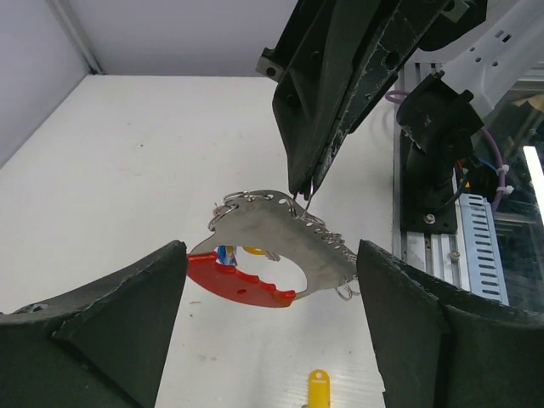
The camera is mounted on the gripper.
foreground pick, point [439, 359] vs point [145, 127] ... Point [439, 359]
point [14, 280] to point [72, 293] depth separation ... 37.7 centimetres
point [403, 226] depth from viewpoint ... 44.3 centimetres
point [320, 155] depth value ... 16.2 centimetres
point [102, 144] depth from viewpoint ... 62.1 centimetres
